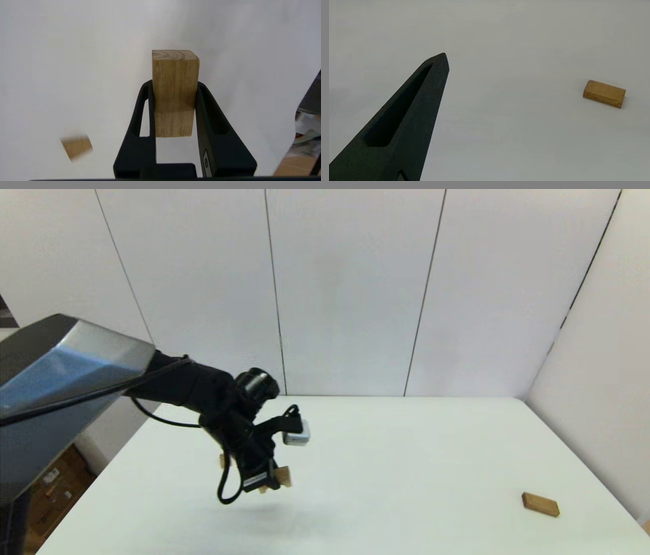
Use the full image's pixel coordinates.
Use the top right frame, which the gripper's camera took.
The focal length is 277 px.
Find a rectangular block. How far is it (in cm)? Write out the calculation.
Location: (604, 93)
Edges: (585, 87), (624, 99)
Size in pixels = sqrt((624 - 585)^2 + (99 - 87)^2) = 41 px
Actual size ≈ 5.9 cm
Distance from the camera = focal length * actual size / size in pixels = 277 * 5.9 / 41 = 39.9 cm
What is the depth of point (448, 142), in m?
0.367
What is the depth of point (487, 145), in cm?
36.3
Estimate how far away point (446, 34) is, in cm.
57.7
